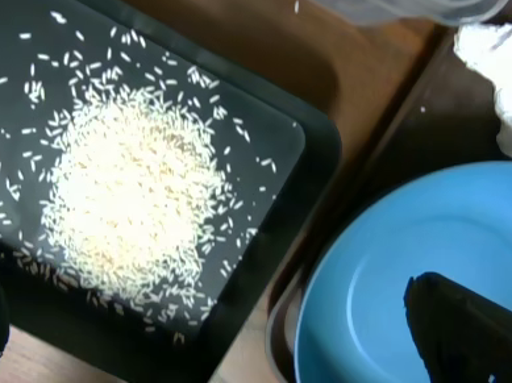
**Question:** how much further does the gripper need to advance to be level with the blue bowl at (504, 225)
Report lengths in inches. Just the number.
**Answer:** 5.5

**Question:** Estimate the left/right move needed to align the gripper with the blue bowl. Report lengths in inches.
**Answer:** right 7.2

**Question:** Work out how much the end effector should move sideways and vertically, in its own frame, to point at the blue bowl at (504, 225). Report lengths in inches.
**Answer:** right 7.2, down 3.3

